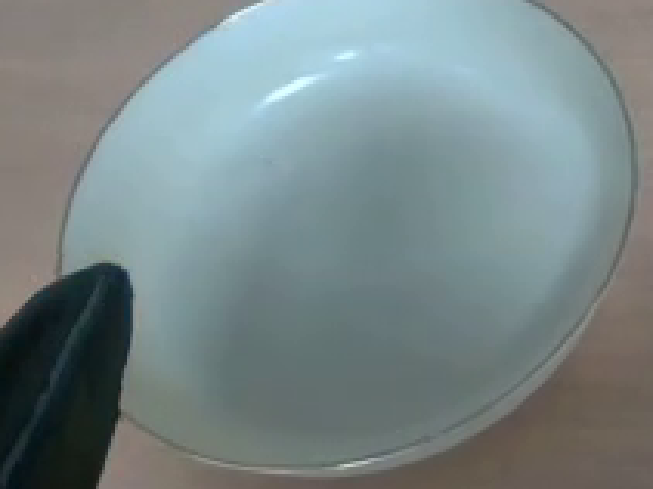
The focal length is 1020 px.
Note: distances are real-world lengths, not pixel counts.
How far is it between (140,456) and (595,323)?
0.122 meters

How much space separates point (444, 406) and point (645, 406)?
4.7cm

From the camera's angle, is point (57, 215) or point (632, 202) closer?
point (632, 202)

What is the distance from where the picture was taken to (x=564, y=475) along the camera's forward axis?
8.79 inches

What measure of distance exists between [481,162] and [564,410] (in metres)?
0.075

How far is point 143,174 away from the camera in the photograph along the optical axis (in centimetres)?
28.3

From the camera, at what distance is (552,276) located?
245 millimetres

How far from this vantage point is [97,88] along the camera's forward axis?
0.347 meters

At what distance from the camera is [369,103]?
293 mm

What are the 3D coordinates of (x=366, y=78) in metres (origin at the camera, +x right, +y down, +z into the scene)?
(0.012, -0.047, 0.295)

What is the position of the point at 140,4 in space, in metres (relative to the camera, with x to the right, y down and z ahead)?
(-0.062, -0.081, 0.359)

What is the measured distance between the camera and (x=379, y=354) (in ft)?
0.832

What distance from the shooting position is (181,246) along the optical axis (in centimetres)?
27.8

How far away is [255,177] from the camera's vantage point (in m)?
0.291

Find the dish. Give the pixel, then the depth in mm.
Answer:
[354,224], 278 mm

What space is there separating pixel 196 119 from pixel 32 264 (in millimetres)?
72
